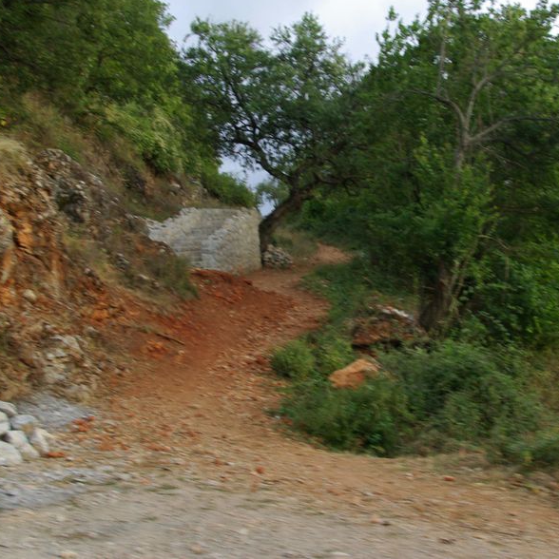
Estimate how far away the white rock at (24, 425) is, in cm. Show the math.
Edges: (10, 418), (38, 427)
True size ≈ 31.6 cm
Apparent size = √((38 - 10)² + (427 - 418)²) = 29 px
Focal length ≈ 720 px
Distance = focal length × true size / apparent size = 720 × 31.6 / 29 = 784.6 cm
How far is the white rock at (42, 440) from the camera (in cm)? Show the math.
Edges: (32, 429), (51, 451)
True size ≈ 29.6 cm
Apparent size = √((51 - 32)² + (451 - 429)²) = 29 px
Distance = focal length × true size / apparent size = 720 × 29.6 / 29 = 734.9 cm
